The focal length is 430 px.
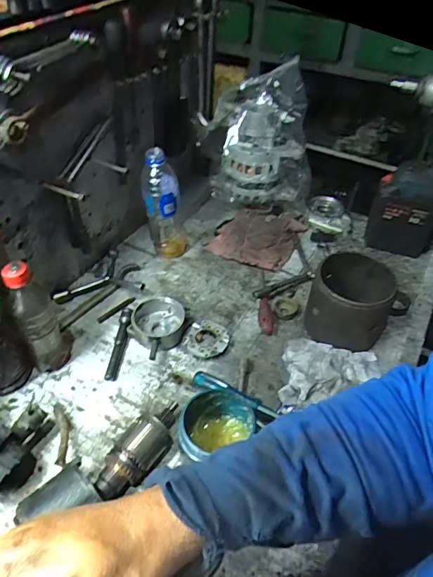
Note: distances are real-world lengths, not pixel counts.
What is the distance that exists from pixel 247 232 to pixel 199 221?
116 millimetres

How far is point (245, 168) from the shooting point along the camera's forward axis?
86.5 centimetres

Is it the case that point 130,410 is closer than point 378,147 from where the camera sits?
Yes

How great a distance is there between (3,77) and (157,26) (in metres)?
0.311

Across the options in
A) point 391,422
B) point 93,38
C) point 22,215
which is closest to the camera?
point 391,422

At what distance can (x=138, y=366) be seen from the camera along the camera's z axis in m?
0.664

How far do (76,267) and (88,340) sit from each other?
0.143 meters

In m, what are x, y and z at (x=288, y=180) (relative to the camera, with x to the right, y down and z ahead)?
(0.148, -0.221, 0.885)

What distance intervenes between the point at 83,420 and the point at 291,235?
1.725 ft

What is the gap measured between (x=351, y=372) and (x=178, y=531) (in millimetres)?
445

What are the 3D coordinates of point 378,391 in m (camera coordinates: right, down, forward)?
(0.133, 0.084, 0.353)

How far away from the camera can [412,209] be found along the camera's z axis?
31.02 inches

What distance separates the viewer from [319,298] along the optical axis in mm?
653

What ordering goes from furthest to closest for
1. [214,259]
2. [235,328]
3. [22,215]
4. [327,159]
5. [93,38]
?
[327,159]
[214,259]
[235,328]
[22,215]
[93,38]

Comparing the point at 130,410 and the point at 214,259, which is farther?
the point at 214,259

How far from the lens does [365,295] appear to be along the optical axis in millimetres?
716

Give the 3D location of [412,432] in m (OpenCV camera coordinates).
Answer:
(0.146, 0.107, 0.321)

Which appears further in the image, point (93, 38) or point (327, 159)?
point (327, 159)

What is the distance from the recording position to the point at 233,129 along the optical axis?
80.1 centimetres

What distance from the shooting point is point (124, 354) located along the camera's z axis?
26.46 inches

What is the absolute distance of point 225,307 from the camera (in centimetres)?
75.3

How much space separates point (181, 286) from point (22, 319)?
11.69 inches

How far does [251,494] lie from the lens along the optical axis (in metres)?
0.280
